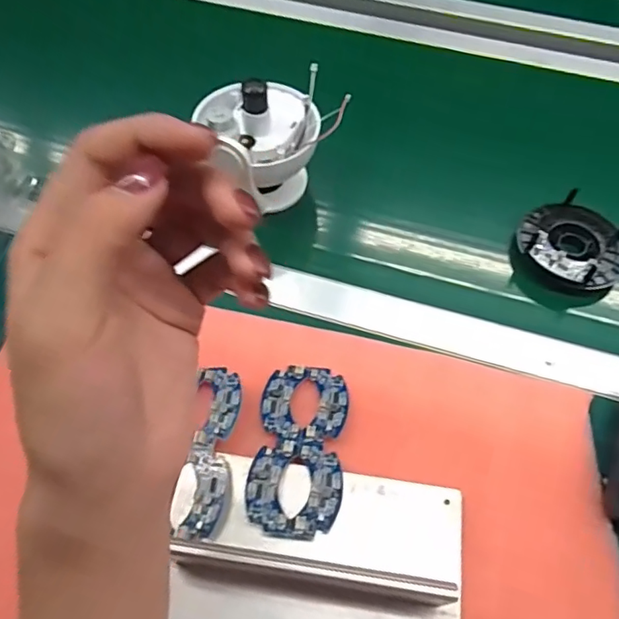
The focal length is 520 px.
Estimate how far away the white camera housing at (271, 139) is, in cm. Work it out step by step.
Opposite edges: (317, 64), (215, 166)
Real span ~ 14.1 cm
Span in the image = sqrt((317 - 215)**2 + (166 - 64)**2) = 144 px
Depth = focal length * real span / span in the image = 520 * 14.1 / 144 = 50.9 cm
